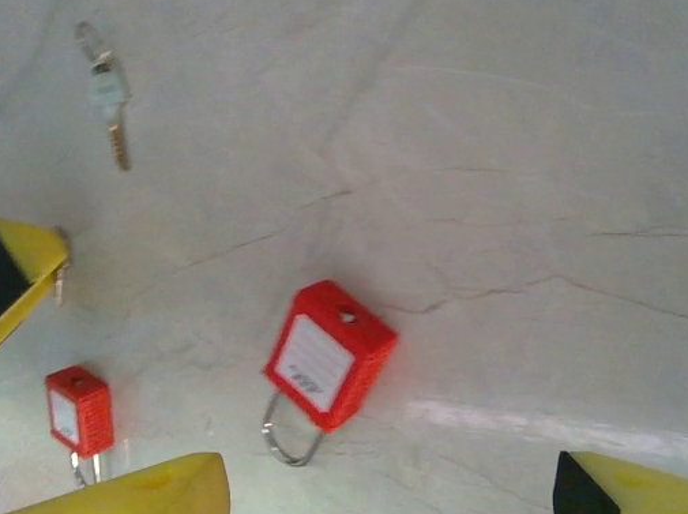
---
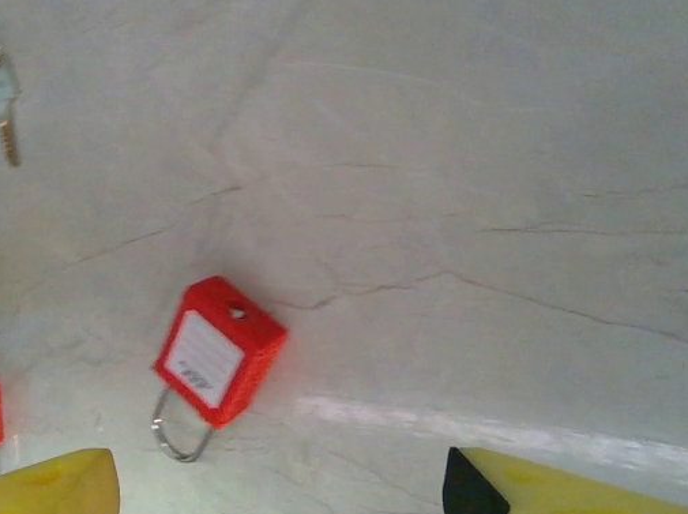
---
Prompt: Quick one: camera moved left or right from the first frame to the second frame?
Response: right

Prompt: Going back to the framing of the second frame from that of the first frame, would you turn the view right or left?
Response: right

